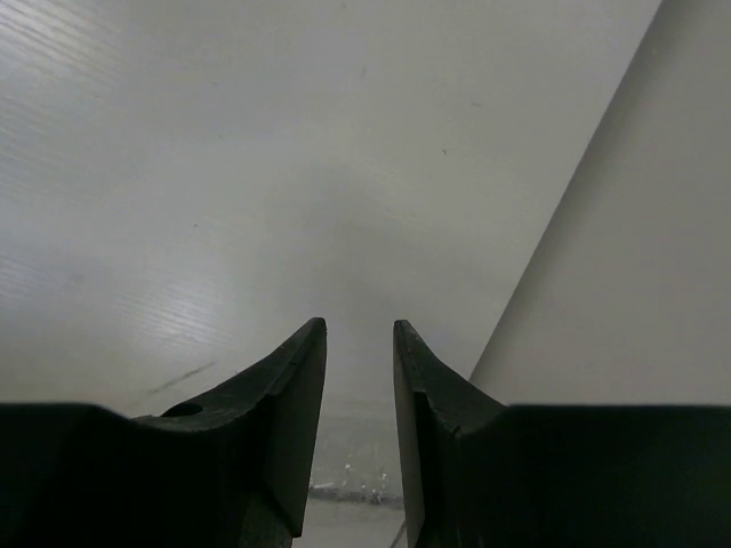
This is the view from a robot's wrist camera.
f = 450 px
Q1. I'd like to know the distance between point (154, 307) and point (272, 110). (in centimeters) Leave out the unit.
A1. 13.8

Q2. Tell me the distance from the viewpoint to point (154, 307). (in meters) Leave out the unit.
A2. 0.270

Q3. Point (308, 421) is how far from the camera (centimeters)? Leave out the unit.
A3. 11.2

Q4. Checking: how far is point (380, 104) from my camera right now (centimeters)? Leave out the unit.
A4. 28.4

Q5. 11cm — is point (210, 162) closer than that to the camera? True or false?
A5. false

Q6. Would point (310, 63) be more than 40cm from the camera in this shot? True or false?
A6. false

